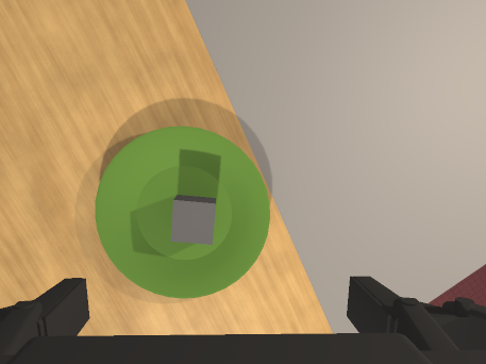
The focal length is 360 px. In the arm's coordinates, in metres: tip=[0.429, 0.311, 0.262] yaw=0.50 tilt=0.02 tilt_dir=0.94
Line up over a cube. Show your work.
Cube: pixel (193, 219)
Going straight down, the gripper lands at: (213, 195)
Error right in the image ≈ -0.022 m
Error up in the image ≈ -0.019 m
Image right, in the arm's axes = (cos(yaw), sin(yaw)) = (cos(0.50), sin(0.50)) = (0.878, 0.479)
Image up, in the arm's axes = (-sin(yaw), cos(yaw)) = (-0.479, 0.878)
Move = error right × image right + error up × image up = -0.022 × (0.878, 0.479) + (-0.019) × (-0.479, 0.878) = (-0.010, -0.027) m
Goal = tip + move = (0.429, 0.311) + (-0.010, -0.027) = (0.419, 0.284) m
Length of the move = √((-0.010)² + (-0.027)²) = 0.029 m
Lined up already (within 0.02 m)? 0.029 ≥ 0.02, so no
